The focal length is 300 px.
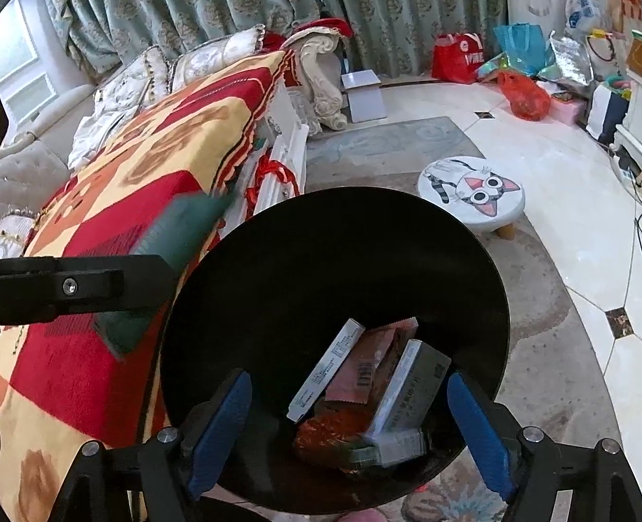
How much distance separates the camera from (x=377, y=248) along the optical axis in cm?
23.0

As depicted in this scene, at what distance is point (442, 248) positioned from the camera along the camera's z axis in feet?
0.594

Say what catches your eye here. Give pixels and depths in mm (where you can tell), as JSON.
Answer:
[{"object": "rug", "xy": [530, 261], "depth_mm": 639}, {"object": "reddish wrapper", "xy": [371, 367], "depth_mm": 264}, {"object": "slim white box", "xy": [325, 370], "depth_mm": 276}, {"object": "small stool", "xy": [472, 189], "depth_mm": 615}, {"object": "dark red pouch", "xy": [328, 435]}, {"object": "grey-green box", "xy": [407, 398], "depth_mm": 226}]

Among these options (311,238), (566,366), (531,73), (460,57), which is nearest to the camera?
(311,238)

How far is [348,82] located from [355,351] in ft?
4.499

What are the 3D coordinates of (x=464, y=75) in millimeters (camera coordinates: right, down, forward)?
(866, -1215, 1467)

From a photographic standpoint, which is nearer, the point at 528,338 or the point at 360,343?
the point at 360,343

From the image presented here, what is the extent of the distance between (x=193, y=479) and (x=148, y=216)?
267mm

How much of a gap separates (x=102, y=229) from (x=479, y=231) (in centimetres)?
66.9

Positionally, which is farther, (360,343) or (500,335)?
(360,343)

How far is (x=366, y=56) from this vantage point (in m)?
1.663

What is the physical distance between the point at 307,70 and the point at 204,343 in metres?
1.239

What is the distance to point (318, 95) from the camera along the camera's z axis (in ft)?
3.873

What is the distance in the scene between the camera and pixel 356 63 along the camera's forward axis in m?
1.726

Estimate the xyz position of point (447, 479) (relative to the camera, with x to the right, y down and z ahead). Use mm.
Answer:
(229, 396, 401)

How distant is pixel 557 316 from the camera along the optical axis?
0.528 metres

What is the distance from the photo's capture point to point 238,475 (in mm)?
116

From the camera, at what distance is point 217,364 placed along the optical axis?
200 millimetres
